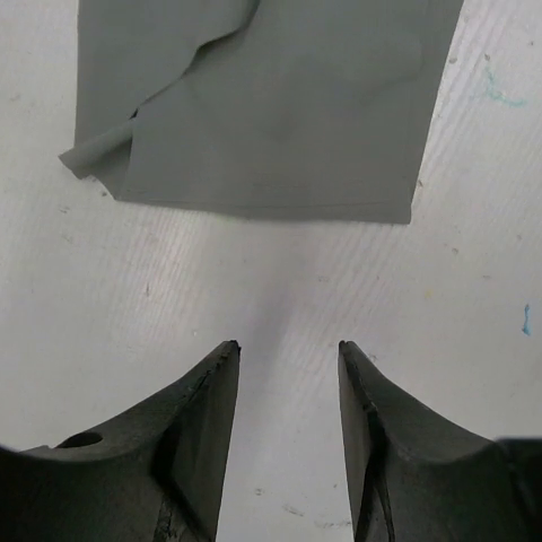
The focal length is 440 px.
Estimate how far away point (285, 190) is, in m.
0.195
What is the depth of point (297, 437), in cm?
22.3
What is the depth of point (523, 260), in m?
0.212
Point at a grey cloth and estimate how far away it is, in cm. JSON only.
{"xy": [286, 110], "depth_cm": 18.7}
